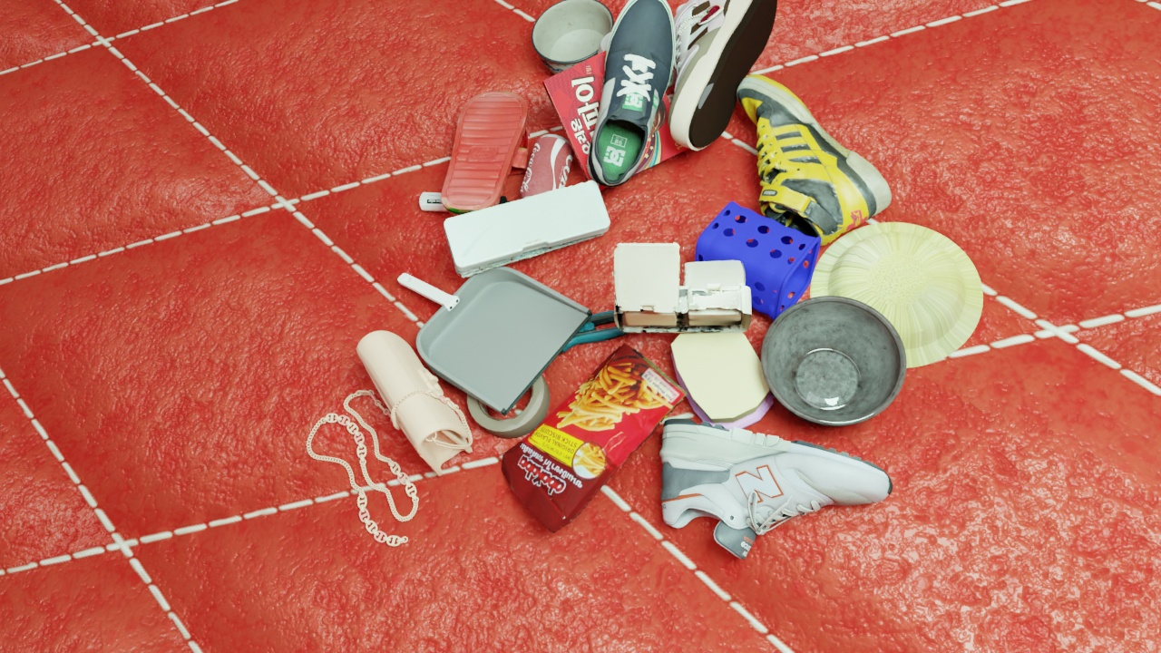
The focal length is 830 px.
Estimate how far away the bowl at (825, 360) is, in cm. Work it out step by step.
Opposite edges: (760, 360), (905, 360)
Physical span parallel to the image plane ≈ 15.6 cm
Apparent span = 905 − 760 = 145 px
Distance = focal length × physical span ÷ apparent span = 830 × 15.6 ÷ 145 = 89.3 cm
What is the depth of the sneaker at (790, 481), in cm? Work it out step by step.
Opposite edges: (660, 450), (887, 495)
Physical span parallel to the image plane ≈ 23.7 cm
Apparent span = √((887 − 660)² + (495 − 450)²) = 231 px
Distance = focal length × physical span ÷ apparent span = 830 × 23.7 ÷ 231 = 85.2 cm
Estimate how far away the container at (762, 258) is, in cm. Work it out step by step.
Opposite edges: (698, 237), (809, 283)
Physical span parallel to the image plane ≈ 13.7 cm
Apparent span = √((809 − 698)² + (283 − 237)²) = 120 px
Distance = focal length × physical span ÷ apparent span = 830 × 13.7 ÷ 120 = 94.8 cm
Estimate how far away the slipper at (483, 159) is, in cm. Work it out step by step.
Opposite edges: (497, 92), (470, 211)
Physical span parallel to the image plane ≈ 16.5 cm
Apparent span = √((497 − 470)² + (211 − 92)²) = 122 px
Distance = focal length × physical span ÷ apparent span = 830 × 16.5 ÷ 122 = 112.3 cm
